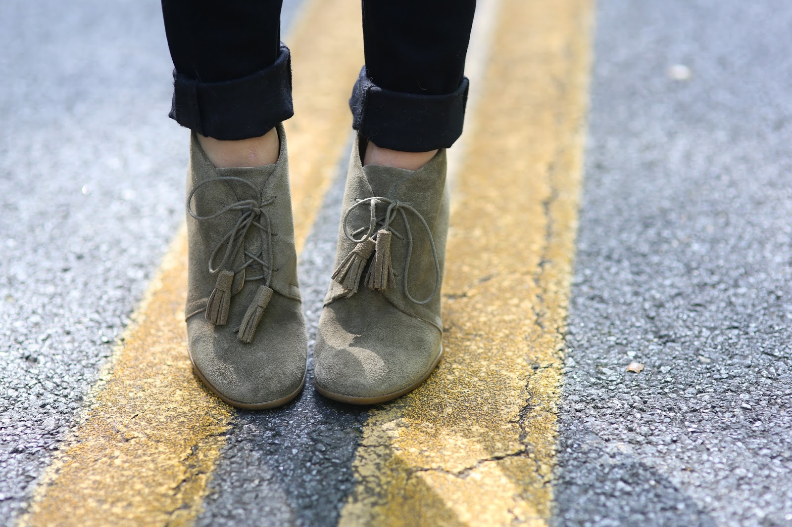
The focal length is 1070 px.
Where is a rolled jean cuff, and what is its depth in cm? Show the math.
Position in the image: (236, 102)
Edges: (170, 116), (290, 91)
Size in pixels = sqrt((290 - 170)^2 + (116 - 91)^2) = 123 px
Real size ≈ 8.8 cm
Distance from the camera = focal length * real size / size in pixels = 1070 * 8.8 / 123 = 76.6 cm
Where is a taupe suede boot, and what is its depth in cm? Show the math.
Position in the image: (245, 283)
Edges: (195, 135), (254, 408)
Size in pixels = sqrt((254 - 195)^2 + (408 - 135)^2) = 279 px
Real size ≈ 21.3 cm
Distance from the camera = focal length * real size / size in pixels = 1070 * 21.3 / 279 = 81.7 cm
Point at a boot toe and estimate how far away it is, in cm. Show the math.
Position in the image: (372, 350)
Edges: (315, 353), (440, 346)
Size in pixels = sqrt((440 - 315)^2 + (353 - 346)^2) = 125 px
Real size ≈ 9.6 cm
Distance from the camera = focal length * real size / size in pixels = 1070 * 9.6 / 125 = 82.2 cm
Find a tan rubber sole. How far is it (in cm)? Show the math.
Position in the image: (378, 397)
Edges: (321, 394), (435, 367)
Size in pixels = sqrt((435 - 321)^2 + (394 - 367)^2) = 117 px
Real size ≈ 8.7 cm
Distance from the camera = focal length * real size / size in pixels = 1070 * 8.7 / 117 = 79.6 cm
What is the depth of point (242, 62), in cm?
74.9
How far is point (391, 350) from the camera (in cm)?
81.1
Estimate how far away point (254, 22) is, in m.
0.738
